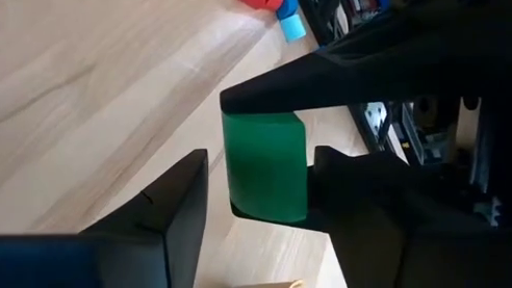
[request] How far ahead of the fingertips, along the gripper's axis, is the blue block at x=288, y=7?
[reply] ~332 mm
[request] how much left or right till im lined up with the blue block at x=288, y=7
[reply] 67 mm right
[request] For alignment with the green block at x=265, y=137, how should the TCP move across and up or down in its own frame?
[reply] 2 mm right, 10 mm up
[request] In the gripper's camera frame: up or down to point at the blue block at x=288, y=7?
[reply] up
